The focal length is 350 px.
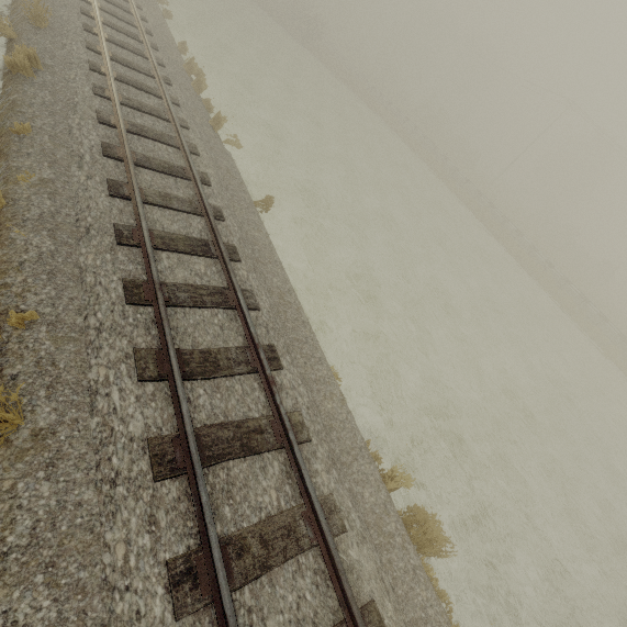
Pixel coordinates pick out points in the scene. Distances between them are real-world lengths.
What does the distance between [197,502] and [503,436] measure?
10.5 meters

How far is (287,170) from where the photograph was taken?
16350mm

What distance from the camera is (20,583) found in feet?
11.0

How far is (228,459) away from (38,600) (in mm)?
2239

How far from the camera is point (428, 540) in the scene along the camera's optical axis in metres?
6.56

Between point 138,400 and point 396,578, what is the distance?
4.69m

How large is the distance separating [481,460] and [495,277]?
16897 millimetres

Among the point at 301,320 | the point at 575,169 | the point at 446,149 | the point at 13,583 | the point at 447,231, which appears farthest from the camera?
the point at 575,169

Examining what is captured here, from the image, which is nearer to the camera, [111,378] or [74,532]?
[74,532]

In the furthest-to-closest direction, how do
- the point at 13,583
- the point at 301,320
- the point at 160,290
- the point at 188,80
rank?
the point at 188,80
the point at 301,320
the point at 160,290
the point at 13,583

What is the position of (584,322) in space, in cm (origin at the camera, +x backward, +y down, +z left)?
(-2623, 66, -2033)

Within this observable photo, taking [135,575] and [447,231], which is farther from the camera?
[447,231]

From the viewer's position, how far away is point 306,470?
5.27 metres

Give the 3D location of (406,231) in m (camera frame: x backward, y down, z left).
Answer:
(-19.97, -4.68, -5.31)

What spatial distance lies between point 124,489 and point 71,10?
50.7 feet

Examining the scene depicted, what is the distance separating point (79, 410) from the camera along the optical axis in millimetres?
4517

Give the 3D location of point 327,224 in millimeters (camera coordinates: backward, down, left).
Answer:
(-14992, -3790, -612)

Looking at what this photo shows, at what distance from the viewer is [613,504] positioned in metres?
12.1

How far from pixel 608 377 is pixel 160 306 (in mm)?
27900

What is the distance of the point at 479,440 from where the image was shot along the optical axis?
1052 cm

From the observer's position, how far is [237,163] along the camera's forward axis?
14.0 metres

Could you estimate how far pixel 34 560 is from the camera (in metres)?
3.48

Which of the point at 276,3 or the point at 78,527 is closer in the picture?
the point at 78,527
